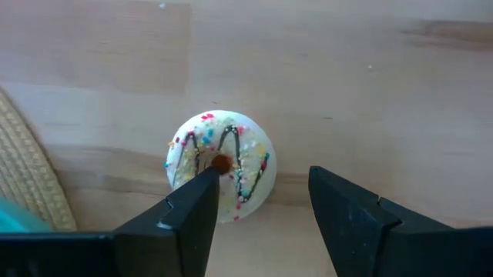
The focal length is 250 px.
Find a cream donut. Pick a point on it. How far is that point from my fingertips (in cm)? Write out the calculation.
Where the fingertips would meet: at (269, 180), depth ≈ 10.9 cm
Cream donut: at (221, 163), depth ≈ 11.4 cm
Ahead = object depth − fingertip depth = 11.4 − 10.9 = 0.5 cm
Right of the fingertips ≈ -2.1 cm
Down from the fingertips ≈ -0.7 cm
Distance = √(ahead² + right² + down²) = √(0.5² + (-2.1)² + (-0.7)²) = 2.3 cm
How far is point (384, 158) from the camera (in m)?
0.114
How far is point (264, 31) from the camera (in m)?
0.115
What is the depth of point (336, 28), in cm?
11.1
